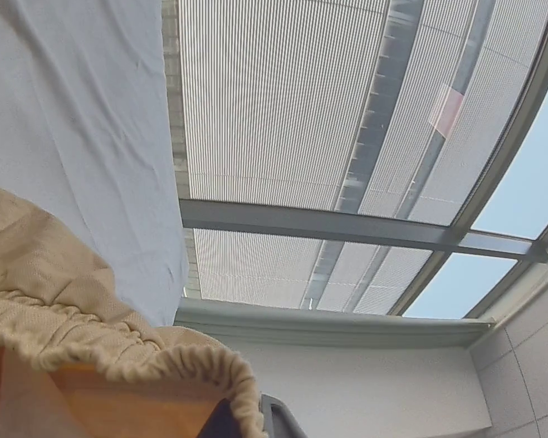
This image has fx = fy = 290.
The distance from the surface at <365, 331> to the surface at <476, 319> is 4.1 feet.
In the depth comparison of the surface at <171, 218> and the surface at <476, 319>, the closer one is the surface at <171, 218>.
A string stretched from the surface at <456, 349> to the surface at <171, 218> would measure 9.2 feet.
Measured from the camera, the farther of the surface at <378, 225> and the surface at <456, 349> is the surface at <456, 349>.
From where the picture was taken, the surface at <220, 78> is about 3.7 feet away.
